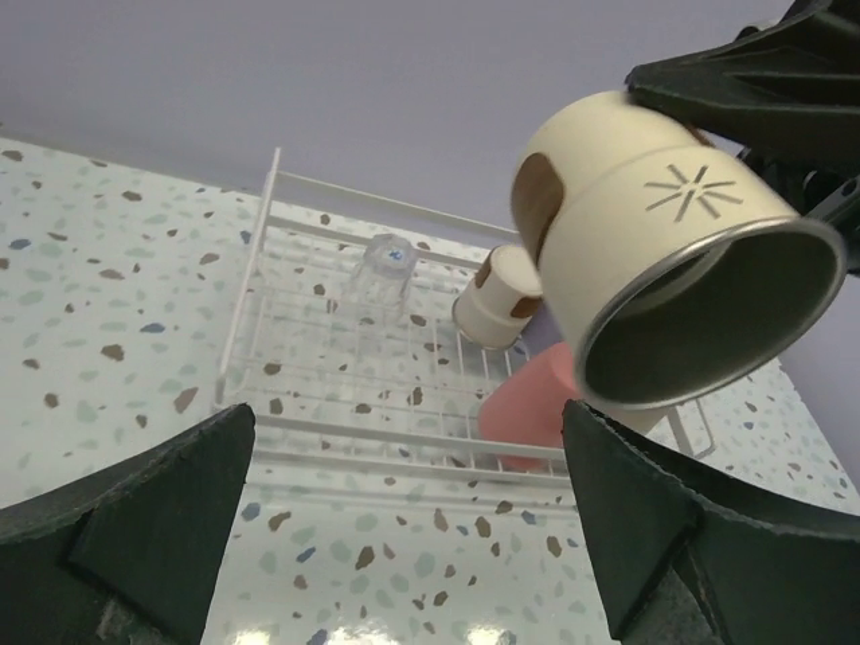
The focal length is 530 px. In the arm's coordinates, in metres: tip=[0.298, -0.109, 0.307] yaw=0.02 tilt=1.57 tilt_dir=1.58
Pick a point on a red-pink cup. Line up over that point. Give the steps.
Red-pink cup: at (520, 413)
Spot straight below the gripper: (274, 632)
Offset right in the picture ≈ 0.156 m
Offset up in the picture ≈ 0.150 m
Picture right, in the arm's axes = (cos(yaw), sin(yaw)) = (cos(0.02), sin(0.02)) = (1.000, 0.020)
Picture up, in the arm's axes = (-sin(yaw), cos(yaw)) = (-0.020, 1.000)
Move = offset right × picture right + offset up × picture up = 0.156 × (1.000, 0.020) + 0.150 × (-0.020, 1.000) = (0.153, 0.153) m
New position = tip + move = (0.298, -0.109) + (0.153, 0.153) = (0.451, 0.044) m
Distance to move = √(0.153² + 0.153²) = 0.216 m
Lined up to begin with (within 0.02 m)? 0.216 ≥ 0.02, so no
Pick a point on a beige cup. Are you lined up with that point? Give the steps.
Beige cup: at (720, 292)
Spot straight below the gripper: (274, 632)
Offset right in the picture ≈ 0.090 m
Offset up in the picture ≈ 0.037 m
Picture right, in the arm's axes = (cos(yaw), sin(yaw)) = (cos(0.02), sin(0.02)) = (1.000, 0.020)
Picture up, in the arm's axes = (-sin(yaw), cos(yaw)) = (-0.020, 1.000)
Move = offset right × picture right + offset up × picture up = 0.090 × (1.000, 0.020) + 0.037 × (-0.020, 1.000) = (0.089, 0.039) m
New position = tip + move = (0.298, -0.109) + (0.089, 0.039) = (0.387, -0.070) m
Distance to move = √(0.089² + 0.039²) = 0.097 m
Lined up (within 0.02 m)? 0.097 ≥ 0.02, so no
